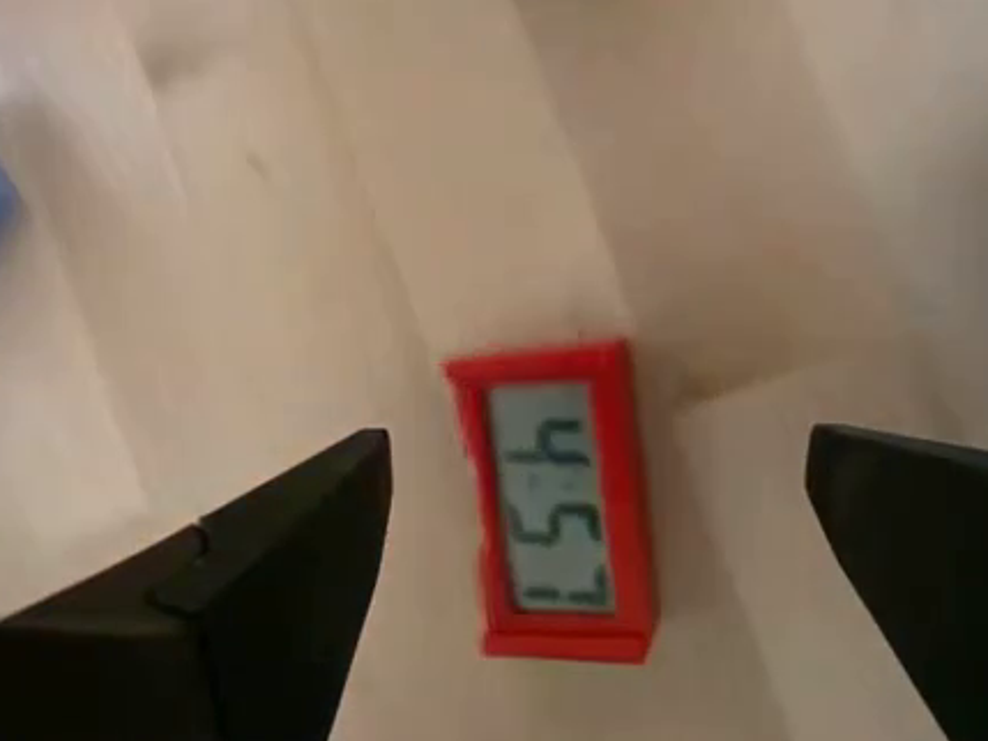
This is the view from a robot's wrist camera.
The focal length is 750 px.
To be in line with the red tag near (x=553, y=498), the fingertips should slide 0.7 cm to the left.
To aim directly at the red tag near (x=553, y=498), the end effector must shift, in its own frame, down.
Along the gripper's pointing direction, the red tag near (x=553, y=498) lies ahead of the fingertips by 4.0 cm.
